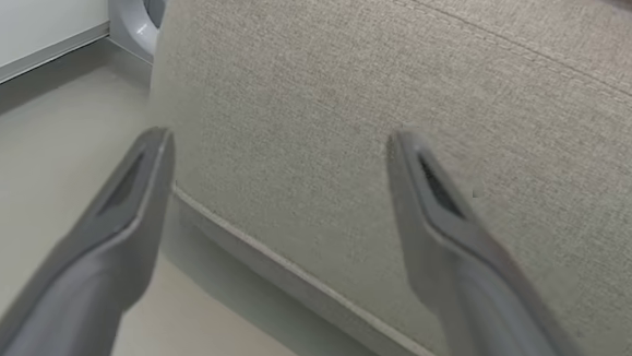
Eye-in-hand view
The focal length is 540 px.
Estimate how far from the lens the spot at pixel x=228, y=37 is. (Unit: centimeters) A rough figure will do. Digits only.
32
Quick sanity check: the spot at pixel x=513, y=1 more than 20 cm out from the camera?
Yep.
Does the camera see the spot at pixel x=428, y=180 at a greater distance than the spot at pixel x=437, y=70?
Nope.
I want the one farther from the camera, the spot at pixel x=409, y=13 or the spot at pixel x=67, y=155.
spot at pixel x=67, y=155
Between the spot at pixel x=409, y=13 and the spot at pixel x=428, y=180, what's the distance, in centimeters? A rough figure will do. Digits only.
21
